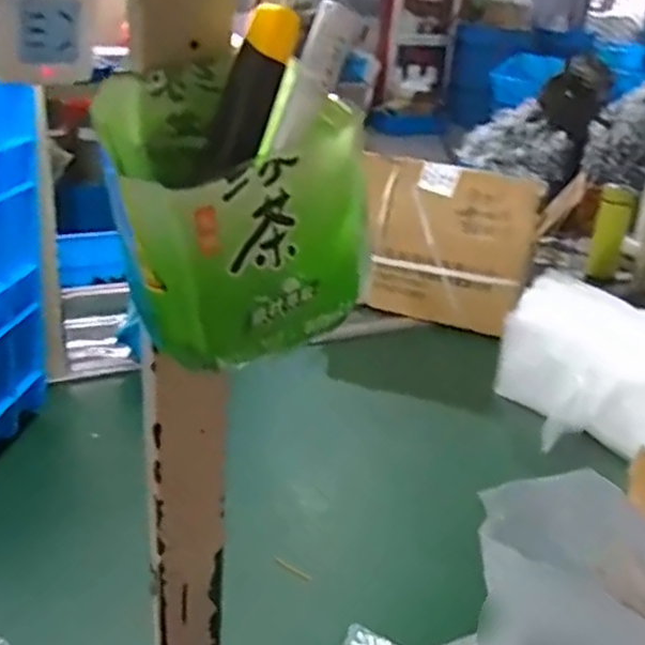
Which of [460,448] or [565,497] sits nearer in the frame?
[565,497]

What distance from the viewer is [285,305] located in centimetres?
29.0

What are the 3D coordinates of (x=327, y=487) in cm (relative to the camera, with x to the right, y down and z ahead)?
(0.8, 23.4, 103.8)

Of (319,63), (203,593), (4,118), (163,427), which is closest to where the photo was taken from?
(319,63)

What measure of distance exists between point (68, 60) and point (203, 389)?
0.177m

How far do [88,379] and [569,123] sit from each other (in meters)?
1.559

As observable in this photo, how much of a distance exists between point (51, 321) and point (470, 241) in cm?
68.8

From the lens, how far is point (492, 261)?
1.266 metres

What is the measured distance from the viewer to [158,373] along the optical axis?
36.9cm

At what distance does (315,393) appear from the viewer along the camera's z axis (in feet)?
3.560

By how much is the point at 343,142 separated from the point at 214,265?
63 mm

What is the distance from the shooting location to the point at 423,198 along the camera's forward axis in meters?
1.271

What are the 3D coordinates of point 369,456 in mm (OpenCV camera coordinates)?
(68, 193, 1055)

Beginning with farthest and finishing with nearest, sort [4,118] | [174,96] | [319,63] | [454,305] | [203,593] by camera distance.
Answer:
[454,305]
[4,118]
[203,593]
[174,96]
[319,63]

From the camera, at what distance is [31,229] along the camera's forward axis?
90.6 centimetres

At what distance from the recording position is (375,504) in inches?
40.41

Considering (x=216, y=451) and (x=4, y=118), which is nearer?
(x=216, y=451)

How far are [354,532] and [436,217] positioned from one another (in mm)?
559

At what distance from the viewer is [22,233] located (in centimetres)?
88.4

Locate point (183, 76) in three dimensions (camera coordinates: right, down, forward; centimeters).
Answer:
(-5.7, -10.1, 30.8)

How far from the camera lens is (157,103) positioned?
309 millimetres

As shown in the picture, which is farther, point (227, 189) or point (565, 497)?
point (565, 497)

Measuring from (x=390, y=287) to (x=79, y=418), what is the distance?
0.606m
